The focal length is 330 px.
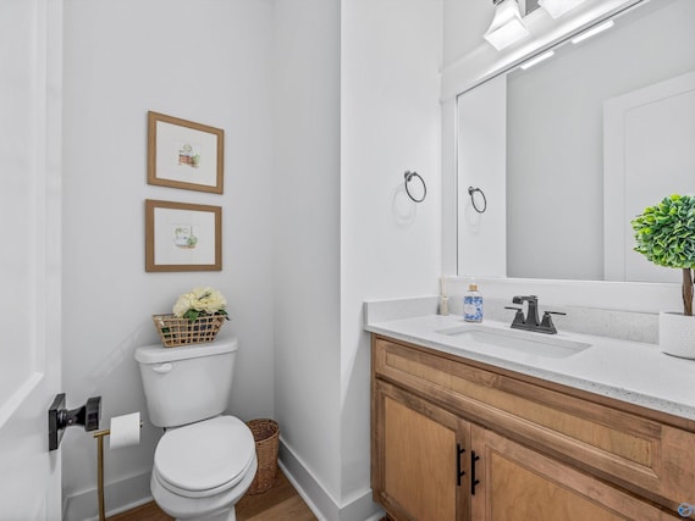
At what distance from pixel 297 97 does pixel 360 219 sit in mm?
803

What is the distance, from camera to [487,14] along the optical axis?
160cm

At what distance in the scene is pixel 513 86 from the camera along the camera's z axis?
1578mm

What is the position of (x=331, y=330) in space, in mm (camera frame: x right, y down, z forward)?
(-71, 306, 1424)

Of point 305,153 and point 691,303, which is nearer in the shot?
point 691,303

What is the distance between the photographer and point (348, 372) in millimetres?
1397

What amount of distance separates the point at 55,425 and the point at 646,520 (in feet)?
3.76

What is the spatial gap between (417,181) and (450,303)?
2.18 ft

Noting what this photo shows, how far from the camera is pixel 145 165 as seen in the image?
62.3 inches

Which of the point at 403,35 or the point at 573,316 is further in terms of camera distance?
the point at 403,35

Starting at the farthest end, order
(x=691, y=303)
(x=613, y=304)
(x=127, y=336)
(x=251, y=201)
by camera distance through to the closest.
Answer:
1. (x=251, y=201)
2. (x=127, y=336)
3. (x=613, y=304)
4. (x=691, y=303)

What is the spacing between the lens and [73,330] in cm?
140

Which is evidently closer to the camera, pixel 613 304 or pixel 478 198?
pixel 613 304

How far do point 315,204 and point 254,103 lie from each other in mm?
882

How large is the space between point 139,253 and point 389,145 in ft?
4.34

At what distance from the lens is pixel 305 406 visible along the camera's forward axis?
1.64m

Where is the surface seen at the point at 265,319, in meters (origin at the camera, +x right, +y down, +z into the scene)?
(-0.50, 0.36, 1.95)

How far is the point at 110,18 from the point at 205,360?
168 centimetres

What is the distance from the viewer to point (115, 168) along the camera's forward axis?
4.94 ft

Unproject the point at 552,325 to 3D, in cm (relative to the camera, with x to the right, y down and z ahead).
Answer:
(79, 25, 129)

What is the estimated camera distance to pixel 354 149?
1.42 metres

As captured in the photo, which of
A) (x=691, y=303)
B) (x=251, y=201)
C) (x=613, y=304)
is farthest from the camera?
(x=251, y=201)

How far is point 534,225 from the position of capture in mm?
1523
